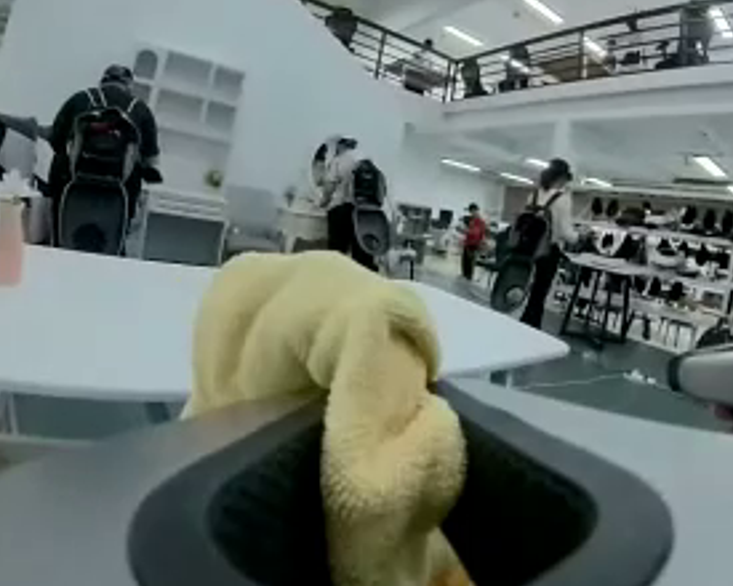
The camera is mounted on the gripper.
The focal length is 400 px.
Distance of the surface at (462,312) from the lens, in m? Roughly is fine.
1.0
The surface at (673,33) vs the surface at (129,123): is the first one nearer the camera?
nope
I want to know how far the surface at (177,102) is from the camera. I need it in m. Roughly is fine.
3.0
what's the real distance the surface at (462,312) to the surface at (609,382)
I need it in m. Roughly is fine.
2.3
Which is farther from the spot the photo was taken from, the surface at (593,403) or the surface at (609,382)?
surface at (609,382)
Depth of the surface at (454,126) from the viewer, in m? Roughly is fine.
6.0
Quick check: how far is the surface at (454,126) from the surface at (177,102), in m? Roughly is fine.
4.5
